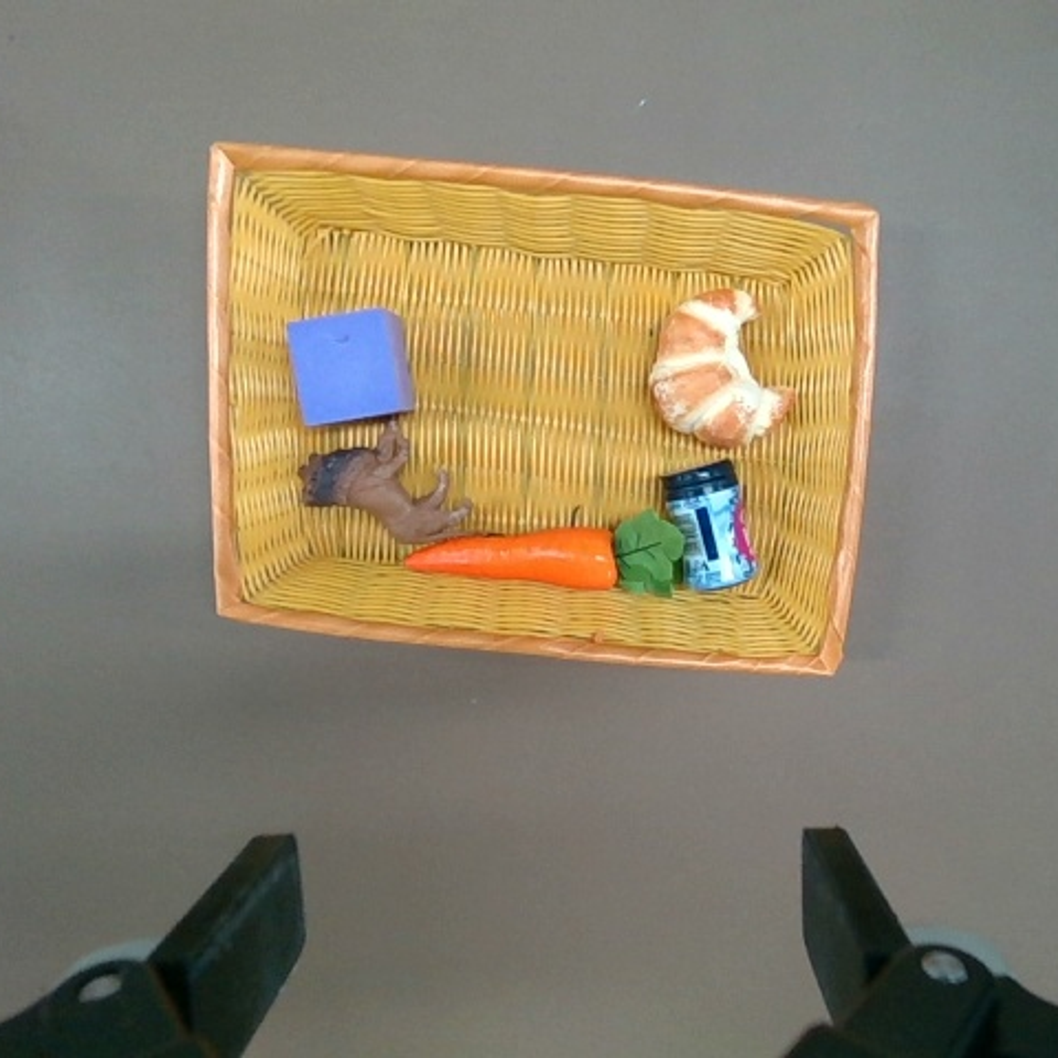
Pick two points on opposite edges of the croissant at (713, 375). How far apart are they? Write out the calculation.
True span ≈ 9.5 cm
Edge pixels: (681, 304), (744, 445)
Span in pixels = √((744 − 681)² + (445 − 304)²) = 154 px
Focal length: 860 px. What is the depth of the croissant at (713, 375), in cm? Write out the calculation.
Depth = focal length × true span ÷ span in pixels = 860 × 9.5 ÷ 154 = 53.1 cm
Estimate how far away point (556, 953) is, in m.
0.608
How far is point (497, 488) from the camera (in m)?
0.567
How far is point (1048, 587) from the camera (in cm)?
58.2
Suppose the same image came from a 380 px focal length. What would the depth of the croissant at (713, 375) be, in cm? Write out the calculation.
Depth = focal length × true span ÷ span in pixels = 380 × 9.5 ÷ 154 = 23.4 cm
